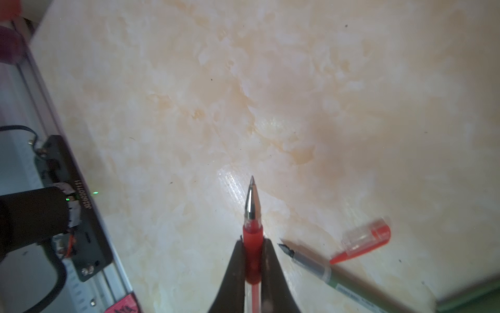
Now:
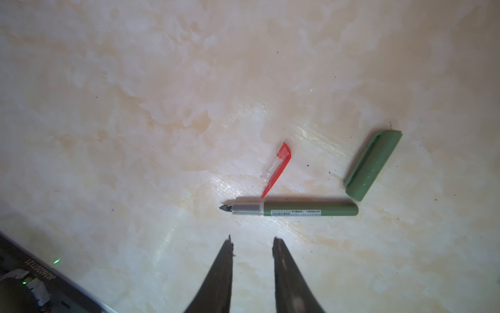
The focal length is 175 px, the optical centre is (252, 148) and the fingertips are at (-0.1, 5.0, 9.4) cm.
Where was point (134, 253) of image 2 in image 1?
[170, 232]
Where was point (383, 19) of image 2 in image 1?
out of view
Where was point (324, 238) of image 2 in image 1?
out of view
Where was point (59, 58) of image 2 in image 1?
[196, 31]
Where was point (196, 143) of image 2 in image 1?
[285, 170]
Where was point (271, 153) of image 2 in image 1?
[363, 225]
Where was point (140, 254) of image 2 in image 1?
[174, 236]
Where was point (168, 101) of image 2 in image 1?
[279, 118]
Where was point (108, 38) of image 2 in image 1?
[251, 35]
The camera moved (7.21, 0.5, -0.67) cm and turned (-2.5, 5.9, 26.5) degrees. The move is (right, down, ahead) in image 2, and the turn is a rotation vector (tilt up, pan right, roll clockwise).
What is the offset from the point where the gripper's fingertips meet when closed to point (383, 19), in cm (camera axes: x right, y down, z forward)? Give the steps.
Same point in image 1: out of view, so can't triangulate
Depth by eye ≈ 12.6 cm
Right of the camera ≈ 9.5 cm
Down from the camera ≈ -8.7 cm
Offset = (right, down, depth) - fingertips = (9.5, -8.7, 12.6) - (-0.1, 5.0, 9.4) = (9.6, -13.7, 3.2) cm
Is that point where the fingertips would close? no
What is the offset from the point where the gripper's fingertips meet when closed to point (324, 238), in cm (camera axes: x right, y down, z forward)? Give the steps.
Same point in image 1: out of view, so can't triangulate
Depth by eye ≈ 16.5 cm
Right of the camera ≈ 6.8 cm
Down from the camera ≈ 7.9 cm
Offset = (right, down, depth) - fingertips = (6.8, 7.9, 16.5) - (-0.1, 5.0, 9.4) = (6.9, 2.9, 7.1) cm
Is that point where the fingertips would close? no
